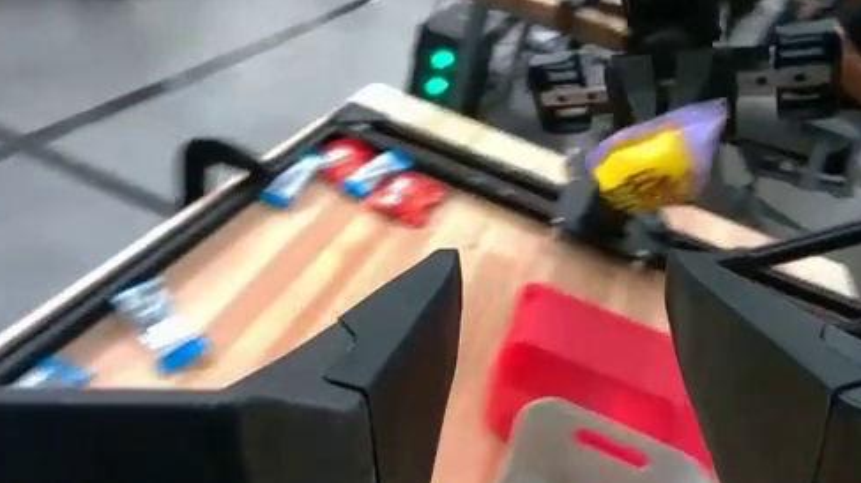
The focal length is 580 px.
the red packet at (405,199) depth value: 26.4 inches.
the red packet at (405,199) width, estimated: 2.6 inches.
